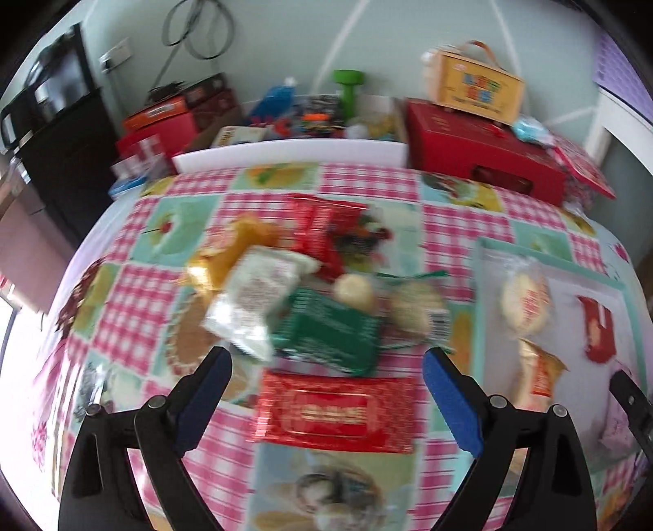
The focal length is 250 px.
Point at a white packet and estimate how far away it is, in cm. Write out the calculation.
Location: (257, 298)
Opposite edges: (234, 345), (281, 249)
Span in pixels = sqrt((281 - 234)^2 + (345 - 249)^2) = 107 px
True span ≈ 8.2 cm
Depth = focal length * true span / span in pixels = 250 * 8.2 / 107 = 19.2 cm
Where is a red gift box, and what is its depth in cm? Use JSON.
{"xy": [486, 143], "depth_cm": 32.0}
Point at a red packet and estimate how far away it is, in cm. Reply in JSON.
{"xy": [331, 413], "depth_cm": 15.8}
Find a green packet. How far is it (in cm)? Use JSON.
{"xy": [331, 331], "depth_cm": 16.2}
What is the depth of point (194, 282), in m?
0.206
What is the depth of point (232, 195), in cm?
30.2
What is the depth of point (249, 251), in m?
0.202
